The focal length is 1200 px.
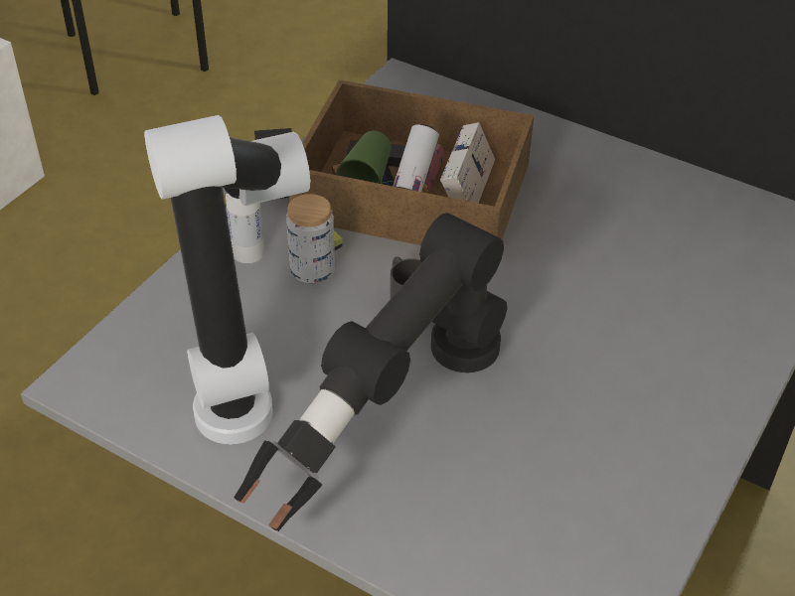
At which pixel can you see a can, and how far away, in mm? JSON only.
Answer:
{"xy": [416, 157], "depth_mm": 2190}

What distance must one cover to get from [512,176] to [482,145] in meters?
0.17

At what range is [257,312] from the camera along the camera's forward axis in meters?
2.10

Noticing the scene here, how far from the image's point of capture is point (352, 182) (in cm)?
217.5

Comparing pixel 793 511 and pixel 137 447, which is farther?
pixel 793 511

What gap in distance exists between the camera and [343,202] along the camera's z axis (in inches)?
87.18

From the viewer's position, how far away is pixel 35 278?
11.052 feet

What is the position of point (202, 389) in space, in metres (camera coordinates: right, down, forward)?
(-0.295, 0.139, 1.806)

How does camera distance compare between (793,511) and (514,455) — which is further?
(793,511)

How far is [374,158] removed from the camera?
7.339ft

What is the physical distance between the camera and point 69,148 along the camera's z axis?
3790 mm

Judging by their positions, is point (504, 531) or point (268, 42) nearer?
point (504, 531)

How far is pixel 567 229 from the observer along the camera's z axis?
2269 millimetres

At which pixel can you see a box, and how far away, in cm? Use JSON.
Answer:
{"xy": [468, 165], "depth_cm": 227.3}

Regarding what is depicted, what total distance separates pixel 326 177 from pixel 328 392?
23.23 inches

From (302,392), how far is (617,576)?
588 mm

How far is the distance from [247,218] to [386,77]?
651 mm

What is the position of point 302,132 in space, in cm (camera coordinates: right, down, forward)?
(-30.6, -53.4, 386.2)

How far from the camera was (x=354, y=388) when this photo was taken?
1713 mm
